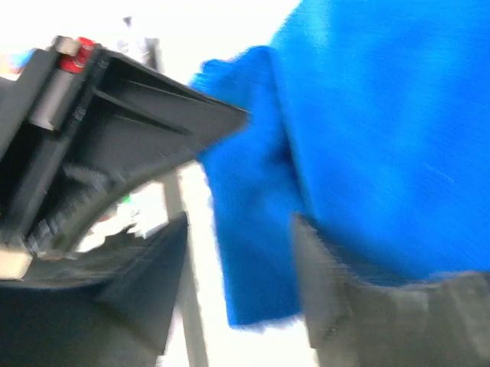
Query: Find the depth of the royal blue towel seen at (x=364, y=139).
[A] 17.6 cm
[B] 12.5 cm
Result: B
Query: The royal blue towel, left or right of the fingertips, and how much?
[A] left: 5.3 cm
[B] right: 5.3 cm
Result: B
